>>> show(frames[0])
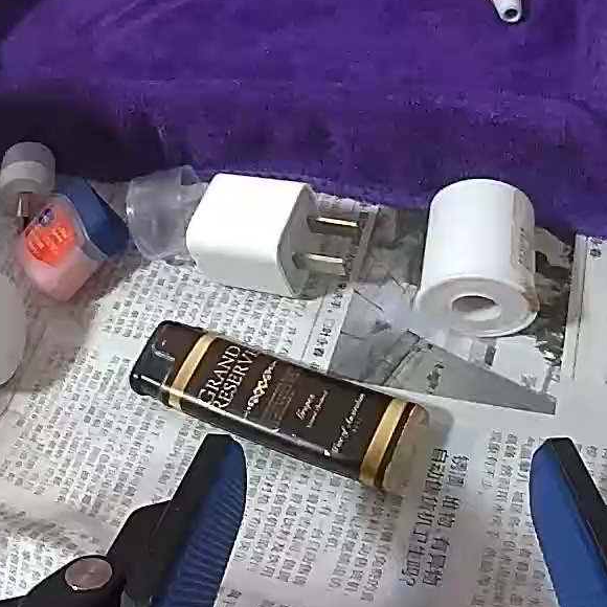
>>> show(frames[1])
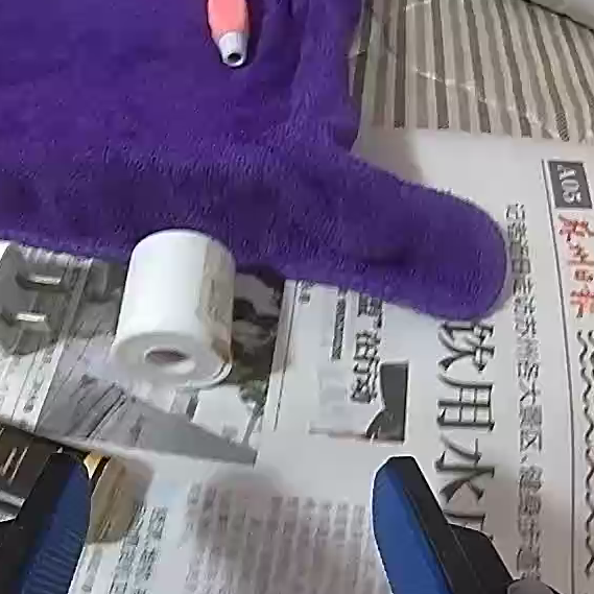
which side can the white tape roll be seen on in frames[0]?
right
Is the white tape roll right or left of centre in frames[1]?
left
